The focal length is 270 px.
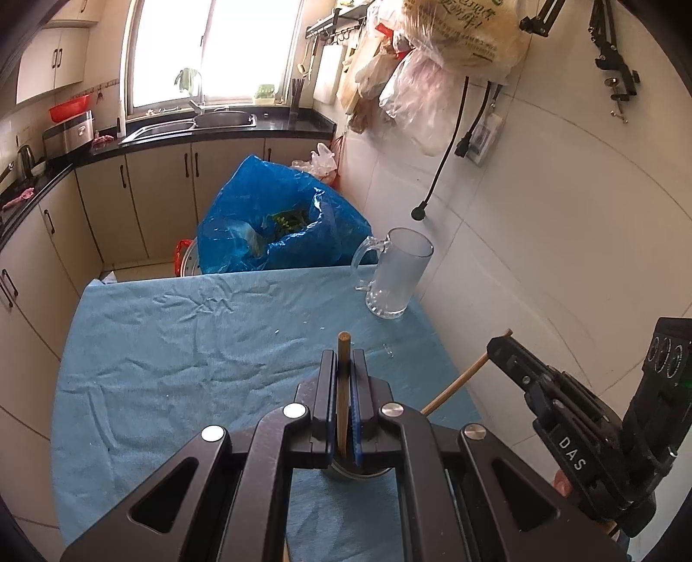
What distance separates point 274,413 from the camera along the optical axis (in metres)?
0.08

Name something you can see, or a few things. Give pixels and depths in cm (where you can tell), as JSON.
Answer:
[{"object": "thin round wooden chopstick", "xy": [343, 381], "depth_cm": 11.4}, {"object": "empty clear glass mug", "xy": [396, 276]}, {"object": "wrinkled blue tablecloth", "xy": [173, 346], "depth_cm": 34.7}, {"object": "dark cylindrical holder", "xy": [346, 469], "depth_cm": 20.9}]

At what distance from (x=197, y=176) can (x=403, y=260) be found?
1187mm

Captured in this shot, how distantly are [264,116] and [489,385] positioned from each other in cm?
170.2

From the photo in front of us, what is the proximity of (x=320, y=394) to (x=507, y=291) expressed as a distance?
0.47m

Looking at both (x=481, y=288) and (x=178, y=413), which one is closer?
(x=178, y=413)

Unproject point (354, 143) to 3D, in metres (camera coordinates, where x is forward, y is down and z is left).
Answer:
(0.963, -0.591, -0.045)

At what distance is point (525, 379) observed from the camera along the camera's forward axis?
0.13m

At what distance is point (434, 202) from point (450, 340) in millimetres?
336

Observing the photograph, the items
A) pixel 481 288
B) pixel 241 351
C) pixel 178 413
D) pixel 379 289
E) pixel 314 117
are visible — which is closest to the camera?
pixel 178 413

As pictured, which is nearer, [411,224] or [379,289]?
[379,289]

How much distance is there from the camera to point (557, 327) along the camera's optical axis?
0.33 m

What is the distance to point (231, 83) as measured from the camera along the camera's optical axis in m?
1.22

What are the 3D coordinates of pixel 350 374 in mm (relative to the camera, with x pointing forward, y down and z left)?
(113, 37, -3)

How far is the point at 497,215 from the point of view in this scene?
43.4 cm

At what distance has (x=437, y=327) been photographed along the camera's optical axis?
642 millimetres

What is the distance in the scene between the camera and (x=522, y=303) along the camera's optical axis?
402 mm

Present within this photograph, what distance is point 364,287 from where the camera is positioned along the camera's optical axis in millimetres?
493
